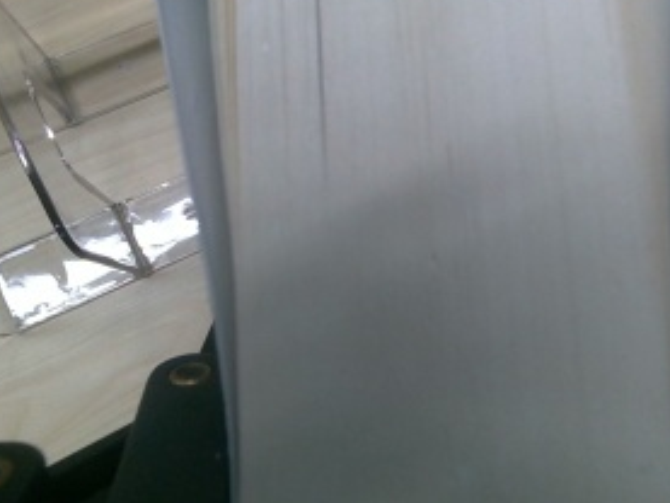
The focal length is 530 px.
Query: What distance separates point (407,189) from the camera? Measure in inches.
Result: Depth: 2.4 inches.
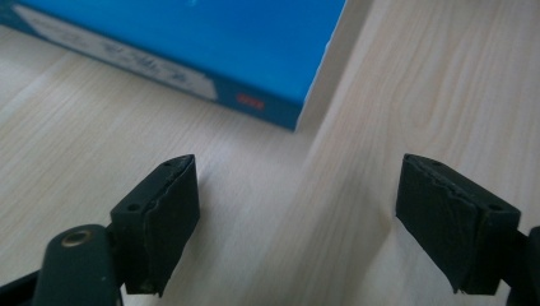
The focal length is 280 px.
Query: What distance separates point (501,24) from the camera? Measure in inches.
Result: Depth: 6.4 inches.
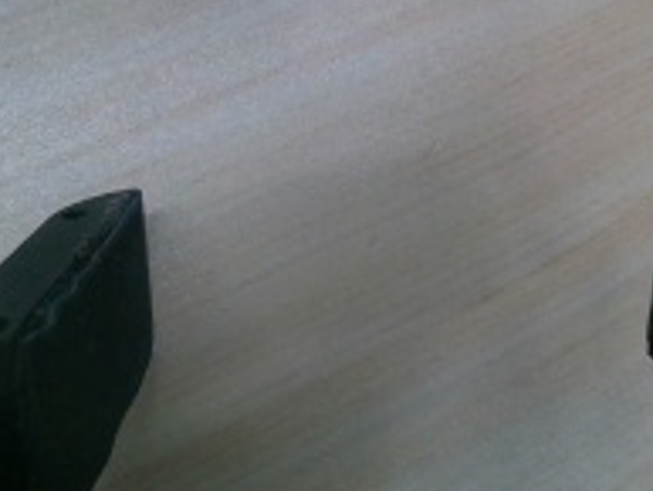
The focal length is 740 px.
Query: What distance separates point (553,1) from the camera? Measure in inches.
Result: Depth: 5.1 inches.
